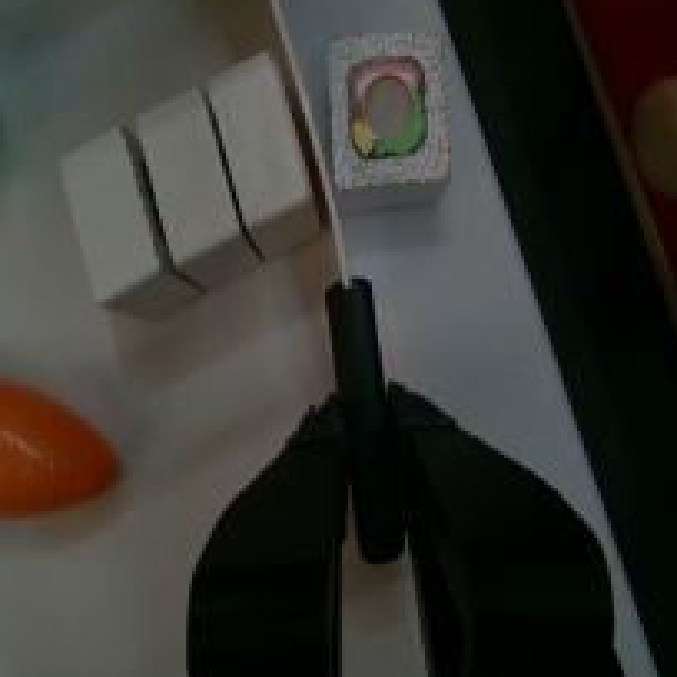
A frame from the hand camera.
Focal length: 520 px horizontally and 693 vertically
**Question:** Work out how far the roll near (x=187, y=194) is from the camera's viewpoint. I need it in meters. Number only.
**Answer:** 0.162

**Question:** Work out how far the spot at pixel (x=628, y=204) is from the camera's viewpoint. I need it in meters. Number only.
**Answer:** 0.201

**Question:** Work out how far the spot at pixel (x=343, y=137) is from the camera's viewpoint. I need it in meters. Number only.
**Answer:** 0.178

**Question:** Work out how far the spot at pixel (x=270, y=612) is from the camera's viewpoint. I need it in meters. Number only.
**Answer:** 0.071

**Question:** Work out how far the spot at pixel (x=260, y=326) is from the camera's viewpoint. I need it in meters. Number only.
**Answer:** 0.208

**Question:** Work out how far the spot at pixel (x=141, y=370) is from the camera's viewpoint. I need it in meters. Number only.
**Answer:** 0.211

